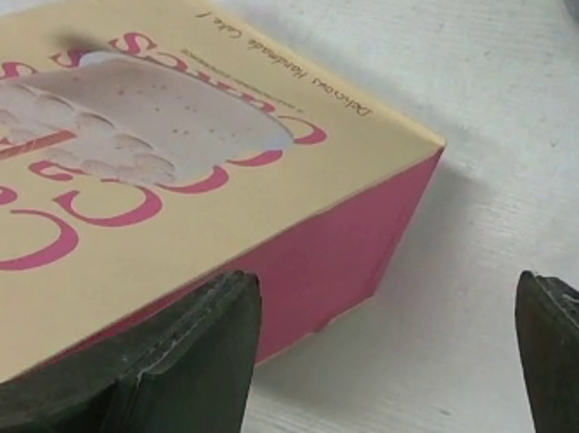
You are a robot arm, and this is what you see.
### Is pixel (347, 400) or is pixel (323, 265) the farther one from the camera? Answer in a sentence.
Between pixel (323, 265) and pixel (347, 400), the one that lies farther from the camera is pixel (347, 400).

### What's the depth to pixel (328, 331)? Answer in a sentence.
The camera sees pixel (328, 331) at a depth of 41.6 cm.

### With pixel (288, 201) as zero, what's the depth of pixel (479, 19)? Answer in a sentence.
The camera's distance to pixel (479, 19) is greater than its distance to pixel (288, 201) by 12.3 cm.

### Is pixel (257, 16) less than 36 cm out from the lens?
nope

